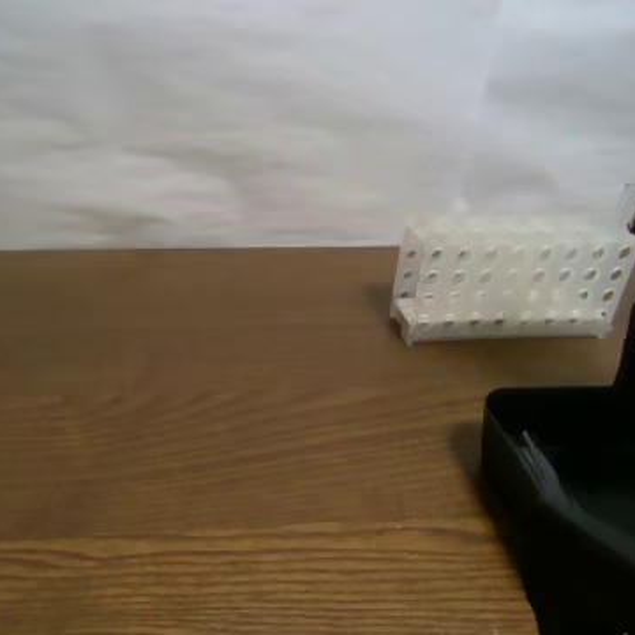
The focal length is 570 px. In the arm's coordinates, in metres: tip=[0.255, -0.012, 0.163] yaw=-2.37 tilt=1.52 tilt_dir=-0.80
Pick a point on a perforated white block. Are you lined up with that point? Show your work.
Perforated white block: pixel (514, 276)
Going straight down, the gripper lands: below the picture
Gap right in the picture ≈ 0.211 m
Gap up in the picture ≈ 0.352 m
Picture right, in the arm's axes = (cos(yaw), sin(yaw)) = (cos(-2.37), sin(-2.37)) = (-0.717, -0.697)
Picture up, in the arm's axes = (-sin(yaw), cos(yaw)) = (0.697, -0.717)
Move = gap right * picture right + gap up * picture up = 0.211 * (-0.717, -0.697) + 0.352 * (0.697, -0.717) = (0.094, -0.399) m
Goal = tip + move = (0.255, -0.012) + (0.094, -0.399) = (0.349, -0.411) m
Length of the move = sqrt(0.094^2 + (-0.399)^2) = 0.410 m
Lined up (within 0.02 m)? 0.410 >= 0.02, so no
